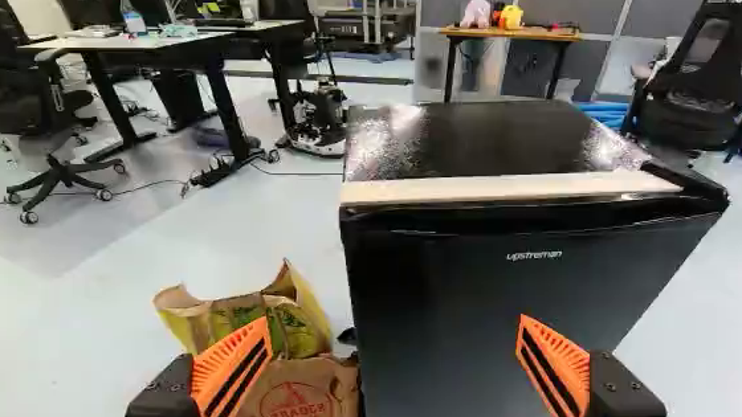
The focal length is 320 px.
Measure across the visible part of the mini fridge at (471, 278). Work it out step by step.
Physical size ≈ 43.6 cm
Opposite edges: (350, 284), (676, 270)
Size in pixels = √((676 - 350)² + (284 - 270)²) = 326 px
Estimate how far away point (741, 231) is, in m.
1.577
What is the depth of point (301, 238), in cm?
157.7
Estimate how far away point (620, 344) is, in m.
1.102
